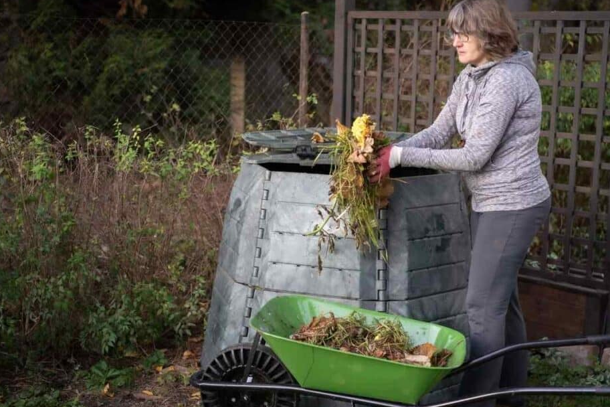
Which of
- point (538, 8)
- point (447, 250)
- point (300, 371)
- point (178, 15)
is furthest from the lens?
point (538, 8)

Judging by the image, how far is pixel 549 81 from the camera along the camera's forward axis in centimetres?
548

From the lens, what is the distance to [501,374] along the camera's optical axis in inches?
169

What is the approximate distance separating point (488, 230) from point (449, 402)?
79cm

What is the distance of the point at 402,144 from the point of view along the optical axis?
3.94m

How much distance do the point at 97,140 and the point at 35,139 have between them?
0.43 meters

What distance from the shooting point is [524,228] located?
383cm

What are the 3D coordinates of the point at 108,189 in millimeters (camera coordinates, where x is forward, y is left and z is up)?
(5382, 1163, 85)

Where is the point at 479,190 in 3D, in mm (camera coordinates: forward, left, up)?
(3886, -743, 55)

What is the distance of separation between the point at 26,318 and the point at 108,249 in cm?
64

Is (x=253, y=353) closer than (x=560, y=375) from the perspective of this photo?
Yes

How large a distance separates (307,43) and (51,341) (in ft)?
11.2

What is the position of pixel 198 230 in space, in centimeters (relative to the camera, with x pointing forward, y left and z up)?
(571, 66, -17)

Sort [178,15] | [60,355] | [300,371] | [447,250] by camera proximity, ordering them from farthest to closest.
[178,15] > [60,355] > [447,250] > [300,371]

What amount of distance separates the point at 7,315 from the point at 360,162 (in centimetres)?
239

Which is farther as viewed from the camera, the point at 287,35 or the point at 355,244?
the point at 287,35

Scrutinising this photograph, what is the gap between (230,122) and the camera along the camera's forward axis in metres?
9.60

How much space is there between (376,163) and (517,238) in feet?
2.24

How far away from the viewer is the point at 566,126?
23.1ft

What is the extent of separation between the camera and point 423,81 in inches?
322

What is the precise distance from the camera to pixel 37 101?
835 cm

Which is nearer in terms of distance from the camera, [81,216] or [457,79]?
[457,79]

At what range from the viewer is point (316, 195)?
4.04m
